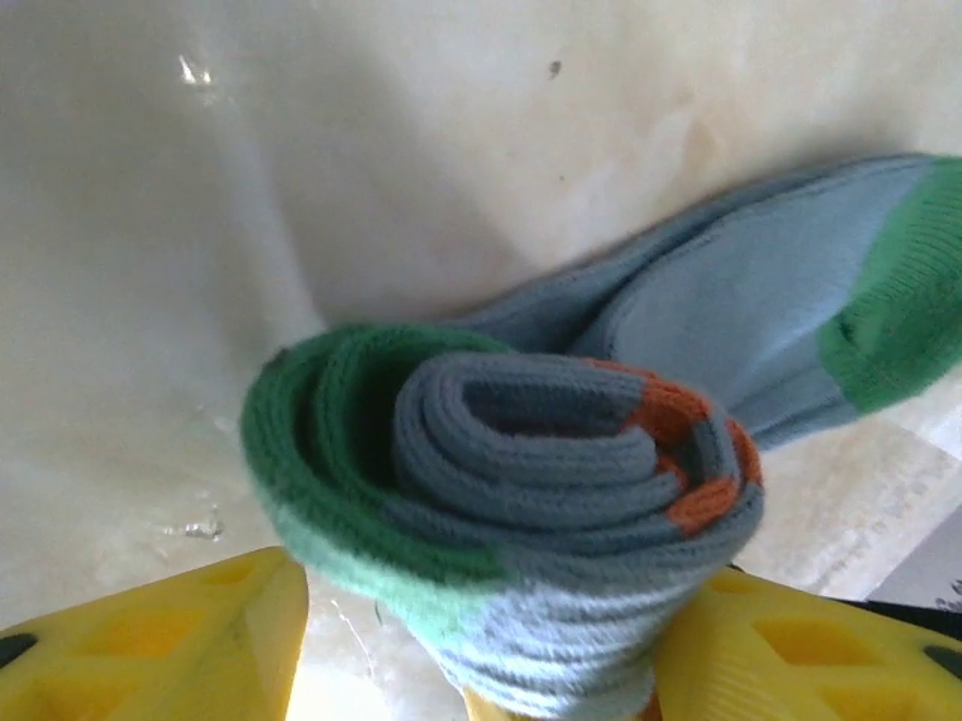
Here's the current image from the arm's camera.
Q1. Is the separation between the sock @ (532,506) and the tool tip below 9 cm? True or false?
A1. true

